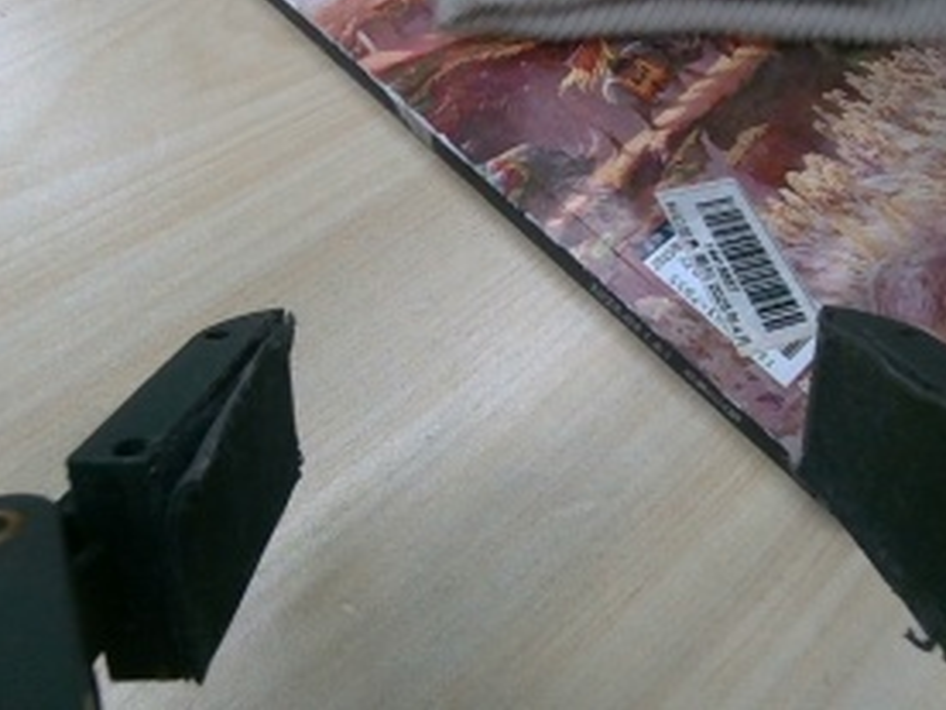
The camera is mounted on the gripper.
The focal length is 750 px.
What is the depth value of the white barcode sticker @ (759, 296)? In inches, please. It's 5.8in away.
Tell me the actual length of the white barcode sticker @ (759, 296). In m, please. It comes to about 0.038m.
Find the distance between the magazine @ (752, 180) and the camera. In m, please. That's 0.162m.
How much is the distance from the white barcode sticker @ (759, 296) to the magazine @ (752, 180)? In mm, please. The distance is about 30mm.
